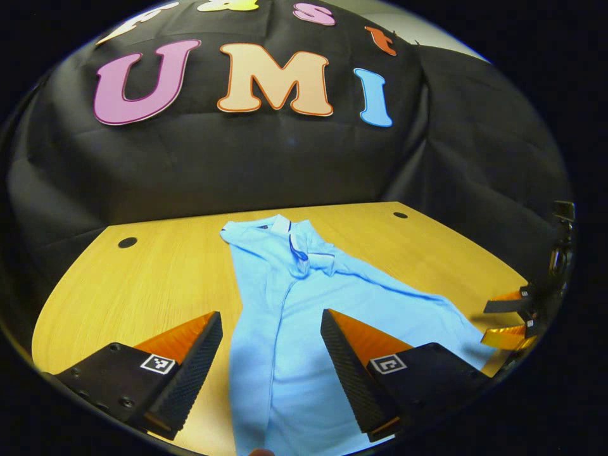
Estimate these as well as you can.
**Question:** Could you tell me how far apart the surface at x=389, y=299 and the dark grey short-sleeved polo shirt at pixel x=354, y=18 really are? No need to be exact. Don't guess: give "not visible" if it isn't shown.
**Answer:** not visible

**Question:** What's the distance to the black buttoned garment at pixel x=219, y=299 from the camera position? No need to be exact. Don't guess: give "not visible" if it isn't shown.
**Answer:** not visible

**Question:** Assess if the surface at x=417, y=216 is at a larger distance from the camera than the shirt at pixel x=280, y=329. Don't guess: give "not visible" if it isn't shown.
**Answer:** yes

